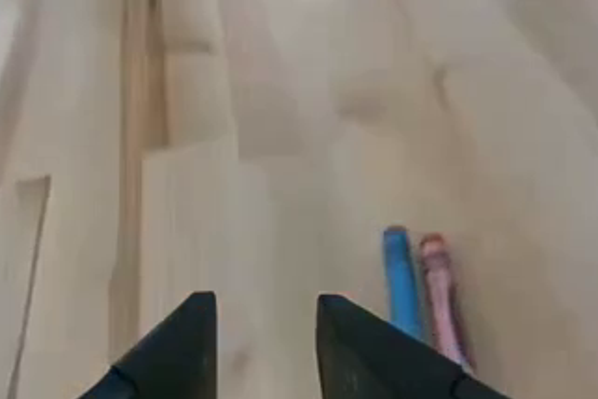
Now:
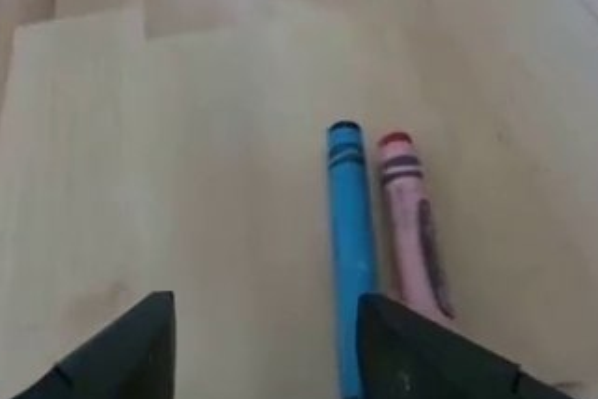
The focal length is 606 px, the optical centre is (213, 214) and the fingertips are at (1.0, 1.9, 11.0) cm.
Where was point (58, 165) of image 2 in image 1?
[189, 265]
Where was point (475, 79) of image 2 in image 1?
[491, 188]
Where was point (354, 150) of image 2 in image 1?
[403, 248]
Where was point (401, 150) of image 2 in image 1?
[435, 247]
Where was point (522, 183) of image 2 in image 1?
[527, 271]
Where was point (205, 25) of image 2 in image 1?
[285, 149]
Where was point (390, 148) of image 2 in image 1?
[428, 246]
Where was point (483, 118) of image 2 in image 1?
[498, 220]
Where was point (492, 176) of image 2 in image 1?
[505, 266]
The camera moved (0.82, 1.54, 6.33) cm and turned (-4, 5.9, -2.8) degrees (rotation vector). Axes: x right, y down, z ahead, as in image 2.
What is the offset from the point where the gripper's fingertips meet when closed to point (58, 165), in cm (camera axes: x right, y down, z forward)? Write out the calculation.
Match in image 1: (189, 265)
Lens distortion: small
Without the rotation = (189, 265) rotated by (4, -5.9, 2.8) degrees = (125, 220)
Shift in x = 125 - 58 = 67 px
Pixels from centre = 125 - 213 = -88 px
Depth = (focal length * move right - pixels from centre * move ahead) / shift = (606 * 0.82 - (-88) * 6.33) / 67 = (496.92 - (-557.04)) / 67 = 1053.96 / 67 = 15.7 cm
Right of the camera = (x - centre x) * depth / focal length = (58 - 213) * 15.7 / 606 = -4.0 cm
Down from the camera = (y - centre y) * depth / focal length = (165 - 214) * 15.7 / 606 = -1.3 cm
From the fingertips = (right, down, depth) - fingertips = (-4.0, -1.3, 15.7) - (1.0, 1.9, 11.0) = (-5.0, -3.2, 4.7) cm
Would closing now pinch that exact spot? no
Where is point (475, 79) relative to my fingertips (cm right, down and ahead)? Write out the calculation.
Match in image 1: (491, 188)
Lens distortion: small
Without the rotation = (491, 188) rotated by (4, -5.9, 2.8) degrees = (422, 159)
Shift in y = 159 - 79 = 80 px
Pixels from centre = 159 - 214 = -55 px
Depth = (focal length * move down - pixels from centre * move ahead) / shift = (606 * 1.54 - (-55) * 6.33) / 80 = (933.24 - (-348.15)) / 80 = 1281.39 / 80 = 16.0 cm
Right of the camera = (x - centre x) * depth / focal length = (475 - 213) * 16.0 / 606 = 6.9 cm
Down from the camera = (y - centre y) * depth / focal length = (79 - 214) * 16.0 / 606 = -3.6 cm
From the fingertips = (right, down, depth) - fingertips = (6.9, -3.6, 16.0) - (1.0, 1.9, 11.0) = (5.9, -5.5, 5.0) cm
Would closing now pinch that exact spot? no
